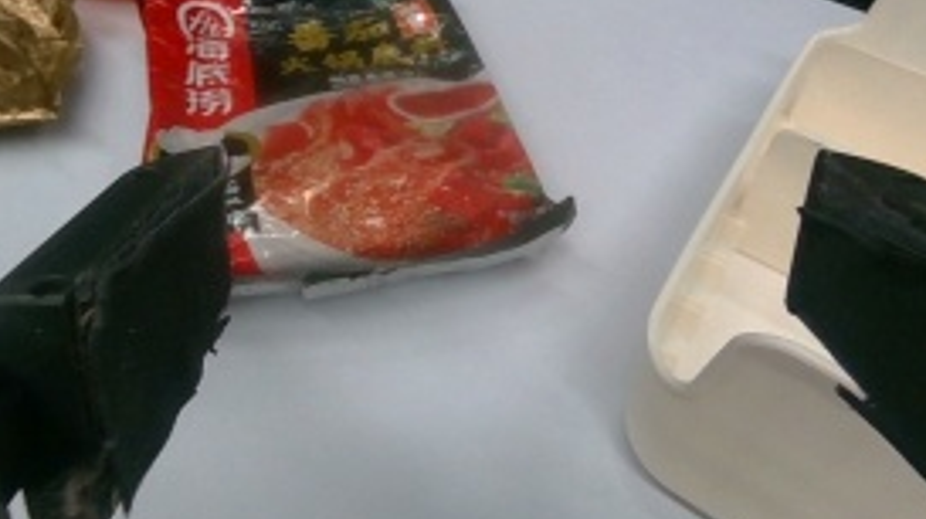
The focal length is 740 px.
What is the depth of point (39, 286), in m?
0.063
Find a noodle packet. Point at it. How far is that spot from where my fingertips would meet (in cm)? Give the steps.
Where the fingertips would meet: pixel (494, 201), depth ≈ 11.2 cm
Noodle packet: pixel (313, 66), depth ≈ 32.4 cm
Forward = object depth - fingertip depth = 32.4 - 11.2 = 21.2 cm
Right of the fingertips ≈ -6.2 cm
Down from the fingertips ≈ -4.7 cm
Distance = √(forward² + right² + down²) = √(21.2² + (-6.2)² + (-4.7)²) = 22.6 cm
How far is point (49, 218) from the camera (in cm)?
26.8
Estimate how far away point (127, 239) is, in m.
0.070
